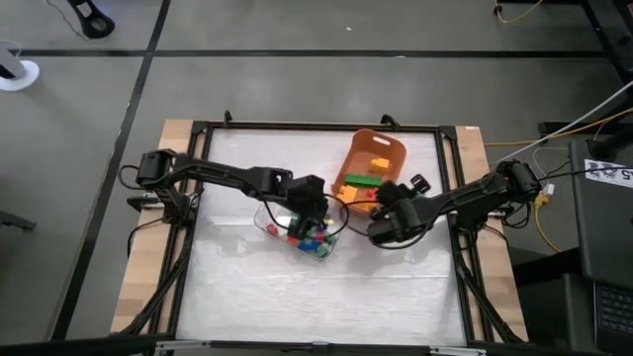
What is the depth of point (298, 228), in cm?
83.9
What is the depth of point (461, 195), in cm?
66.8
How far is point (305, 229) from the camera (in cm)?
83.7
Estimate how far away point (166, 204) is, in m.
0.859
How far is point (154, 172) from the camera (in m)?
0.684
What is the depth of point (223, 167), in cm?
70.4
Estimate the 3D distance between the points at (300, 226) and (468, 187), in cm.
41.8
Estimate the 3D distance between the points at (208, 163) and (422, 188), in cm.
53.8
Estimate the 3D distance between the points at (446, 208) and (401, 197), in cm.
14.8
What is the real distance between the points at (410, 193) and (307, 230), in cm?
29.5
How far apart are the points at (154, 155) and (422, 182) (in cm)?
64.9
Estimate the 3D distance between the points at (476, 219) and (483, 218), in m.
0.021
